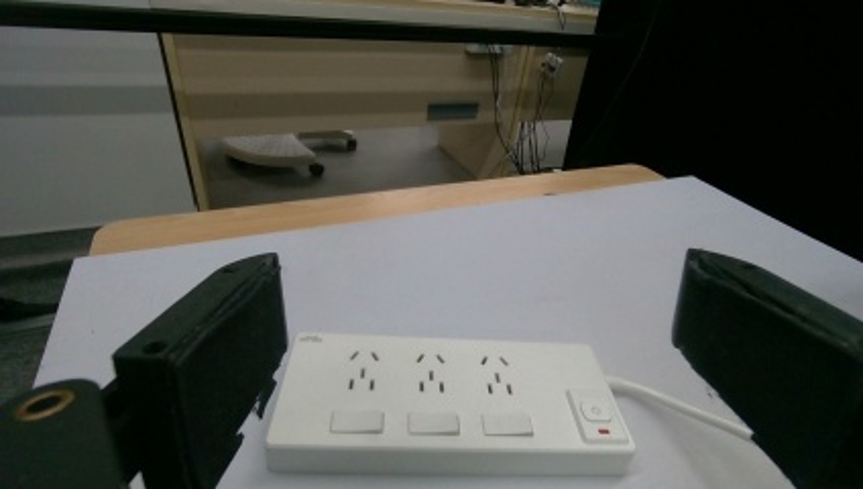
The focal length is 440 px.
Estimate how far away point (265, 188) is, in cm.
173.3
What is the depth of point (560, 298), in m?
0.41
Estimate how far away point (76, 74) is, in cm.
111.2
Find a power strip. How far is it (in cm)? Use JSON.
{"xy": [448, 400], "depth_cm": 27.3}
